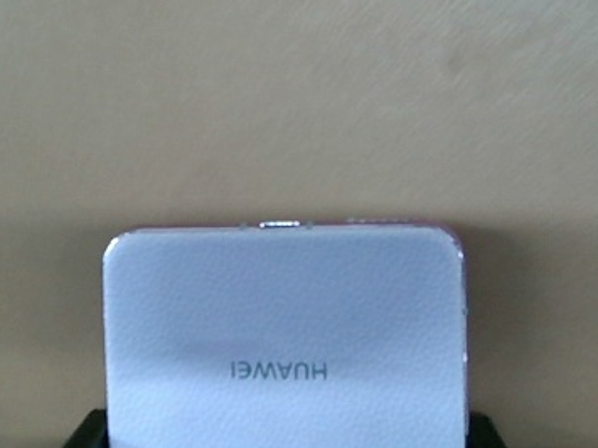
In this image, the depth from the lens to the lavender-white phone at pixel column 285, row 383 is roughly 5 in.
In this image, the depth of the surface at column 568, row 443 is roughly 6 in.
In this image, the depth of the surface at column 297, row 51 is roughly 6 in.
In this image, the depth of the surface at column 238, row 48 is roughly 6 in.
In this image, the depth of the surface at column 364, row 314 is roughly 5 in.
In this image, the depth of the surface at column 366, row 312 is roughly 5 in.
